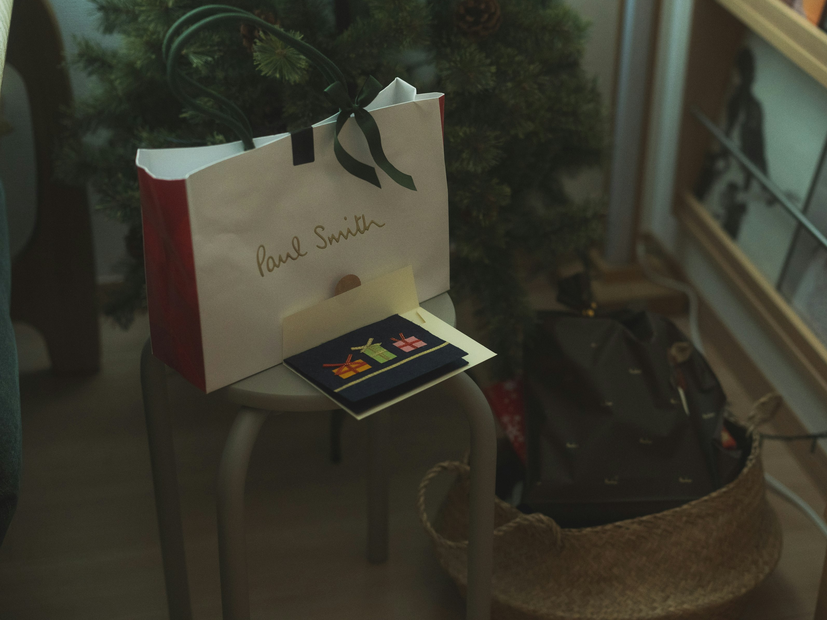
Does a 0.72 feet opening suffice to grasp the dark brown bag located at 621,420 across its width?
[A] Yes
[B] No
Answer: [B]
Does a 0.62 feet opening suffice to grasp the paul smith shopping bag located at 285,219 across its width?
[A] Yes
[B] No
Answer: [B]
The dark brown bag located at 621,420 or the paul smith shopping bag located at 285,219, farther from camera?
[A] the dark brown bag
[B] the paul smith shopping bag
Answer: [A]
